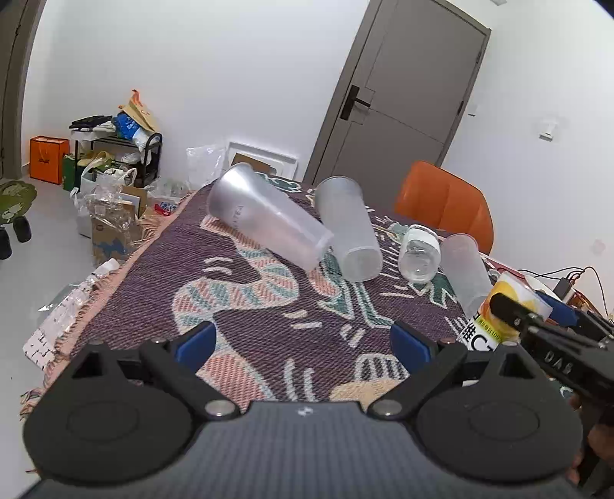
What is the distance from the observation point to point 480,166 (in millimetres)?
1362

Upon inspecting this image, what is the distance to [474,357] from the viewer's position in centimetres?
8.4

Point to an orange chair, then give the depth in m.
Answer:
[445,204], 0.962 m

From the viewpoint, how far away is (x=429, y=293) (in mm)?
400

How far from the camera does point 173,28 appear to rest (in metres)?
1.21

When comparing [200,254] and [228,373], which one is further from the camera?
[200,254]

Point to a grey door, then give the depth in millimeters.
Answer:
(399,111), 1586 millimeters

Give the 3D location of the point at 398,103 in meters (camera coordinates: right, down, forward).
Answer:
(0.594, -0.967, 1.559)

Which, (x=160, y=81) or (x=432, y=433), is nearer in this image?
(x=432, y=433)

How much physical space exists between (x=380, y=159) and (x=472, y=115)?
0.72 meters

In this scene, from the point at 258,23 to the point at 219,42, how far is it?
26.4 centimetres

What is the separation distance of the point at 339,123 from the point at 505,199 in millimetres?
1066

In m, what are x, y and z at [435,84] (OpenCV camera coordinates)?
(0.856, -1.125, 1.478)

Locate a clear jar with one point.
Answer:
(418,253)

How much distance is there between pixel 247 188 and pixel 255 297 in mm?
134

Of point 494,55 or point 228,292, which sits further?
point 494,55

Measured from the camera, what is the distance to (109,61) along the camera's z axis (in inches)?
48.82

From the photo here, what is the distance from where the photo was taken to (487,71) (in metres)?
1.29

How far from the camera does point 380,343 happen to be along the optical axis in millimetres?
276

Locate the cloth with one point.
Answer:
[238,307]

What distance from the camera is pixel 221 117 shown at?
157.9cm
